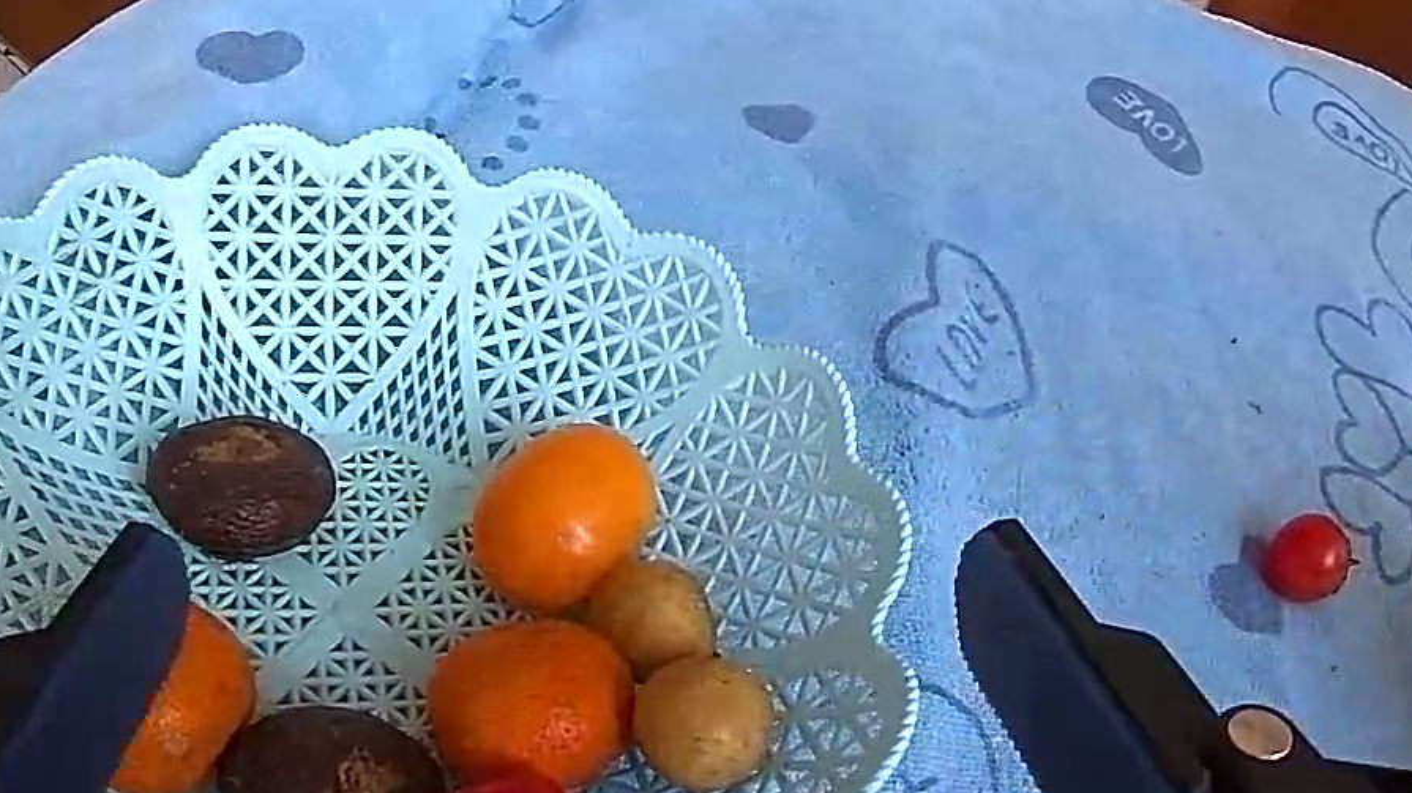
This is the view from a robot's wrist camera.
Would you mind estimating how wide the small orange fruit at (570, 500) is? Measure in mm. 43
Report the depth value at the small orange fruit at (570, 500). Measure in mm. 196
